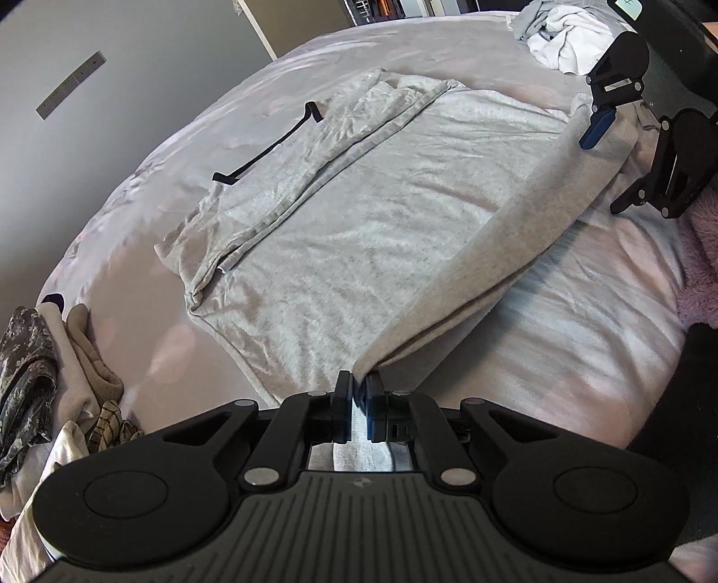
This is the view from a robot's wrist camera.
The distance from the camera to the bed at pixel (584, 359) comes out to 18.1 cm.
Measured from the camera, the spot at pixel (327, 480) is 6.0 cm away.
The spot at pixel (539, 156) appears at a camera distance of 27.9 cm.
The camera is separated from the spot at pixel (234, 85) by 150.5 cm.
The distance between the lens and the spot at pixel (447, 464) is 6.5 cm.
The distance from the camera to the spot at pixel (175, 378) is 28.8 cm.
